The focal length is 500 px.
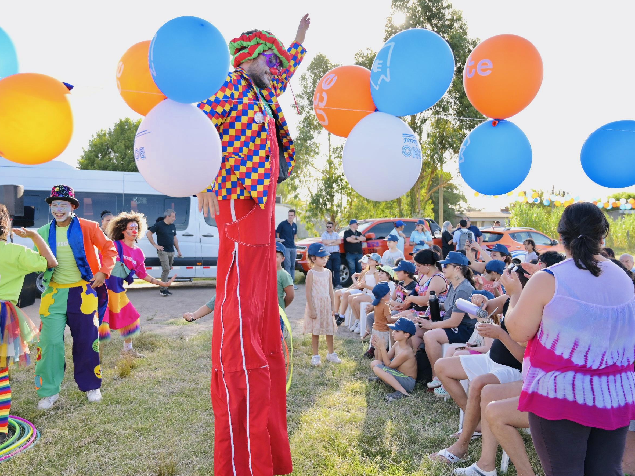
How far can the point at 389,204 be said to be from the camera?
21082 millimetres

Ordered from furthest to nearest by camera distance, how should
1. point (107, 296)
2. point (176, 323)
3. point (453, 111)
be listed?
1. point (453, 111)
2. point (176, 323)
3. point (107, 296)

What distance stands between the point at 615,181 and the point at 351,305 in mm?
4284

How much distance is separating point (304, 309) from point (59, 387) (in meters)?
4.69

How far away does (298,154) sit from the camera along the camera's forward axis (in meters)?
20.6

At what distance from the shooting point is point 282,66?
8.27 feet

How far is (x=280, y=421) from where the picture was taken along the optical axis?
2.53 metres

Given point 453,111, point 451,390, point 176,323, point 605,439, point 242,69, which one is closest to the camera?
point 605,439

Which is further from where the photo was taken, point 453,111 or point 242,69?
point 453,111

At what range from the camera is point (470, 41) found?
16.0 m

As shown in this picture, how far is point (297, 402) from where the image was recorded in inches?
170

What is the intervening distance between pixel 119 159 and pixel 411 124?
62.8 feet

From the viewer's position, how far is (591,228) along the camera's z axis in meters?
2.09

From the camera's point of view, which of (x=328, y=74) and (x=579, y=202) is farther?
(x=328, y=74)

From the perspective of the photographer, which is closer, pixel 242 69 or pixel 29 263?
pixel 242 69

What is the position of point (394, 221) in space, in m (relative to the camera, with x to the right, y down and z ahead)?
(1.86, -0.40, 11.96)

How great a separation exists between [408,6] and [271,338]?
1705cm

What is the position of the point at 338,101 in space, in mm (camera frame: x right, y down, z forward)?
(131, -881, 3182)

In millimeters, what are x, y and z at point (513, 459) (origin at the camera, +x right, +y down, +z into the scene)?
(1091, 1235, 2815)

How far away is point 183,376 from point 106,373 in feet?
2.72

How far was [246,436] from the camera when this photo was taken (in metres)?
2.30

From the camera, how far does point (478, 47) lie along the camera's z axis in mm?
3372

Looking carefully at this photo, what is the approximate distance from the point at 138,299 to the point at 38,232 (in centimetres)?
604
